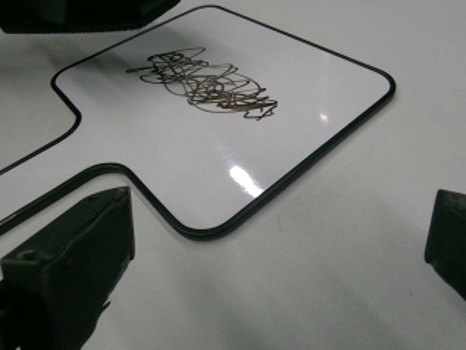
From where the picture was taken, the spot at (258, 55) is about 0.233 metres away.
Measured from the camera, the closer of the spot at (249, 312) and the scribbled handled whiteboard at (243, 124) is the spot at (249, 312).
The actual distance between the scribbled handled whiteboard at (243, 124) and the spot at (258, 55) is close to 0.075 metres.
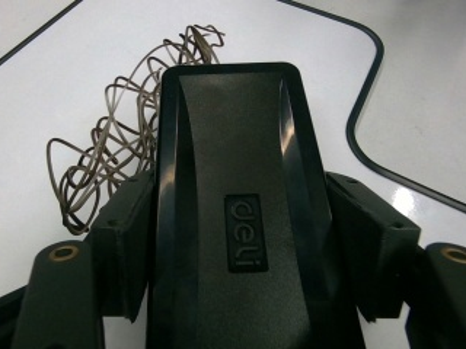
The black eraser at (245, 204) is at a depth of 0.079 metres.
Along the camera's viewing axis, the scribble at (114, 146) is 0.129 metres out.
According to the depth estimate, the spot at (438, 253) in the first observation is 0.085 metres from the camera.
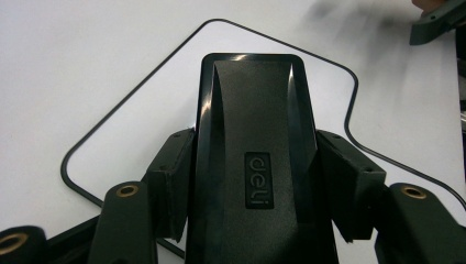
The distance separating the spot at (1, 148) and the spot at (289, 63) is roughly 0.195 metres.
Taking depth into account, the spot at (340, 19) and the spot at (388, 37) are 0.056 metres apart.
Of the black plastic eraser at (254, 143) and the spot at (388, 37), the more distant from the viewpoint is the spot at (388, 37).
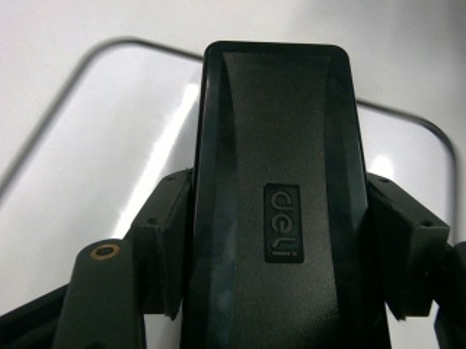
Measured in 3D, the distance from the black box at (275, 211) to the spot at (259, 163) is 0.014 metres.
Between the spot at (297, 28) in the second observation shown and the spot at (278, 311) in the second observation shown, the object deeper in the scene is the spot at (297, 28) in the second observation shown.
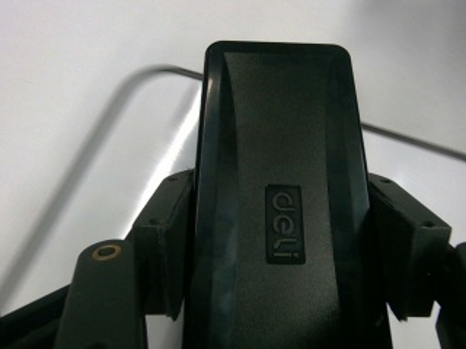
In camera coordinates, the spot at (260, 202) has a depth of 0.077 metres.
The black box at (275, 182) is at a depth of 0.080 metres.
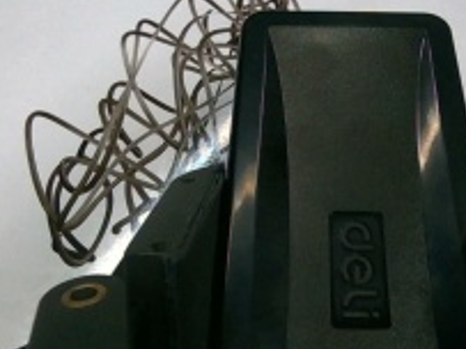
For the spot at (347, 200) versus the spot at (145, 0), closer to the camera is the spot at (347, 200).
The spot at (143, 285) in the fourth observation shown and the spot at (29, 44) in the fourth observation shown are 0.142 metres apart.
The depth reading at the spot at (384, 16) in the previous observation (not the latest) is 0.156 metres.
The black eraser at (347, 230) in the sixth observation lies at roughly 0.077 metres from the camera.
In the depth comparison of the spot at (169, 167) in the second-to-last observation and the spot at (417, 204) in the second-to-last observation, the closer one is the spot at (417, 204) in the second-to-last observation.
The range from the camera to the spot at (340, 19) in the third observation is 0.279 metres.
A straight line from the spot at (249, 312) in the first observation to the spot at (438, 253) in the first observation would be 0.071 metres long.
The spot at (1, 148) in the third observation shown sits 0.161 metres from the camera.
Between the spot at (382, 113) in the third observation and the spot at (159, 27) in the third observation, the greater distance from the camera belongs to the spot at (159, 27) in the third observation.
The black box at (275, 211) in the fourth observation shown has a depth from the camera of 0.076 metres.
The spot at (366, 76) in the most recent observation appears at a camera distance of 0.092 metres.
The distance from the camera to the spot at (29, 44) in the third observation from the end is 0.151 metres.
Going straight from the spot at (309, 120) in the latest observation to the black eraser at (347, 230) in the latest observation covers 0.022 metres.
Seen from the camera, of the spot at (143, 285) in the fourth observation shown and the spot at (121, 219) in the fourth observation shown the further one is the spot at (121, 219) in the fourth observation shown.
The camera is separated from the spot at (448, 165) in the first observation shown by 0.152 metres.
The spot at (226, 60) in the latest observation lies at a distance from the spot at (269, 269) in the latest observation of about 0.087 metres.
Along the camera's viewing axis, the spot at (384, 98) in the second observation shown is 0.152 metres out.
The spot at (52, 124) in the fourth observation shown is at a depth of 0.131 metres.
